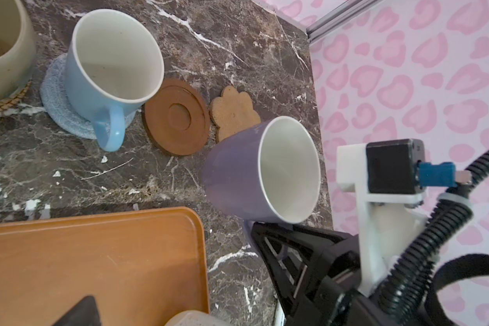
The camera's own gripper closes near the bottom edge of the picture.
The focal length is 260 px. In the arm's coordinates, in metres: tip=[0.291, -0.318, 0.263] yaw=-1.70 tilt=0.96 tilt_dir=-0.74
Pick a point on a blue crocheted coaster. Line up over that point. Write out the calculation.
Blue crocheted coaster: at (55, 98)
Where the gripper would land: (69, 265)
Error right in the image ≈ -0.037 m
Error up in the image ≈ 0.168 m
Image right, in the arm's axes = (cos(yaw), sin(yaw)) = (cos(-1.70), sin(-1.70)) = (-0.129, -0.992)
Image up, in the arm's axes = (-sin(yaw), cos(yaw)) = (0.992, -0.129)
Move = error right × image right + error up × image up = -0.037 × (-0.129, -0.992) + 0.168 × (0.992, -0.129) = (0.171, 0.015) m
Target = tip + move = (0.291, -0.318) + (0.171, 0.015) = (0.462, -0.303) m
Length of the move = √(0.171² + 0.015²) = 0.172 m
Lined up before the move (within 0.02 m)? 0.172 ≥ 0.02, so no
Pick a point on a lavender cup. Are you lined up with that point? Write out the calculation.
Lavender cup: at (246, 175)
Where the gripper would land: (69, 265)
Error right in the image ≈ 0.087 m
Error up in the image ≈ 0.072 m
Image right, in the arm's axes = (cos(yaw), sin(yaw)) = (cos(-1.70), sin(-1.70)) = (-0.129, -0.992)
Image up, in the arm's axes = (-sin(yaw), cos(yaw)) = (0.992, -0.129)
Move = error right × image right + error up × image up = 0.087 × (-0.129, -0.992) + 0.072 × (0.992, -0.129) = (0.060, -0.096) m
Target = tip + move = (0.291, -0.318) + (0.060, -0.096) = (0.351, -0.414) m
Length of the move = √(0.060² + (-0.096)²) = 0.113 m
Lined up (within 0.02 m)? 0.113 ≥ 0.02, so no
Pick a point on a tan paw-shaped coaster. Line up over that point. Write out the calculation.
Tan paw-shaped coaster: at (235, 112)
Where the gripper would land: (69, 265)
Error right in the image ≈ 0.230 m
Error up in the image ≈ 0.229 m
Image right, in the arm's axes = (cos(yaw), sin(yaw)) = (cos(-1.70), sin(-1.70)) = (-0.129, -0.992)
Image up, in the arm's axes = (-sin(yaw), cos(yaw)) = (0.992, -0.129)
Move = error right × image right + error up × image up = 0.230 × (-0.129, -0.992) + 0.229 × (0.992, -0.129) = (0.197, -0.258) m
Target = tip + move = (0.291, -0.318) + (0.197, -0.258) = (0.488, -0.576) m
Length of the move = √(0.197² + (-0.258)²) = 0.325 m
Lined up before the move (within 0.02 m)? 0.325 ≥ 0.02, so no
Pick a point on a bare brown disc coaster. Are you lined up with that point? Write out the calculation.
Bare brown disc coaster: at (177, 116)
Where the gripper would land: (69, 265)
Error right in the image ≈ 0.116 m
Error up in the image ≈ 0.189 m
Image right, in the arm's axes = (cos(yaw), sin(yaw)) = (cos(-1.70), sin(-1.70)) = (-0.129, -0.992)
Image up, in the arm's axes = (-sin(yaw), cos(yaw)) = (0.992, -0.129)
Move = error right × image right + error up × image up = 0.116 × (-0.129, -0.992) + 0.189 × (0.992, -0.129) = (0.173, -0.139) m
Target = tip + move = (0.291, -0.318) + (0.173, -0.139) = (0.464, -0.457) m
Length of the move = √(0.173² + (-0.139)²) = 0.222 m
Lined up (within 0.02 m)? 0.222 ≥ 0.02, so no
